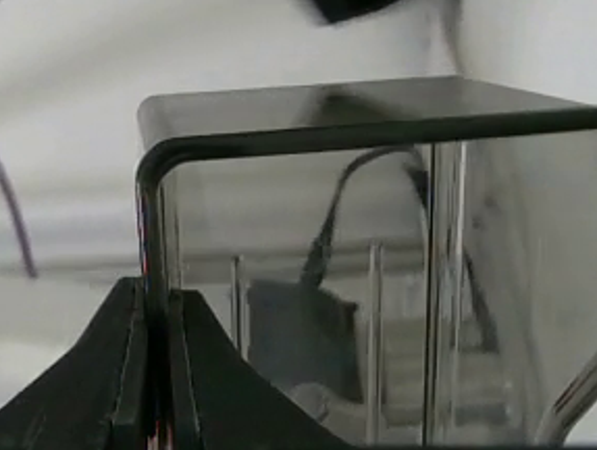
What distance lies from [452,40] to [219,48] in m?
0.226

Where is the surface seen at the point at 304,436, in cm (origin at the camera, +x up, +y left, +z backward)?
(-2.1, 0.0, -8.4)

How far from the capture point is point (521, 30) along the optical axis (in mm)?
437

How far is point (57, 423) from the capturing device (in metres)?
0.081

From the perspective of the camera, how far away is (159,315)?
0.399 feet

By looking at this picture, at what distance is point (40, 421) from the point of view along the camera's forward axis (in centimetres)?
8.1

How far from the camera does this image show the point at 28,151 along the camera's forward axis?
81.9cm

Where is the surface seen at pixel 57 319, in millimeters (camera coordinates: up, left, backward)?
(-57, 143, -475)

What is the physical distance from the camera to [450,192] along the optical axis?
6.26 inches

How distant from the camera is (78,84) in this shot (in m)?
0.775

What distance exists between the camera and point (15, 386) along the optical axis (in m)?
0.481

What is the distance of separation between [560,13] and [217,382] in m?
0.319

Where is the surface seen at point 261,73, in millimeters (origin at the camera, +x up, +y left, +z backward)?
(145, 37, -783)

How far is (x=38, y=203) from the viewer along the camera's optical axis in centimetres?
85.9

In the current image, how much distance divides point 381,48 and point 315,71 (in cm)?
6.5
